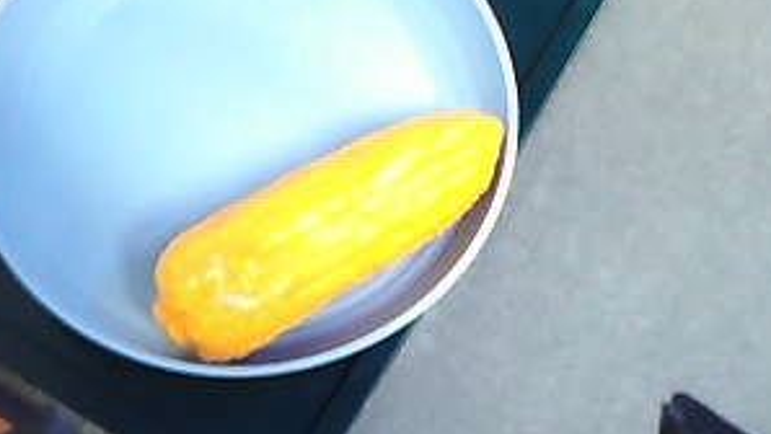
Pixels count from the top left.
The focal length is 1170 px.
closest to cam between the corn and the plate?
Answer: The corn
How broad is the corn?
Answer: Approx. 5 centimetres
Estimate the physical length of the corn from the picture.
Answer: Approx. 14 centimetres
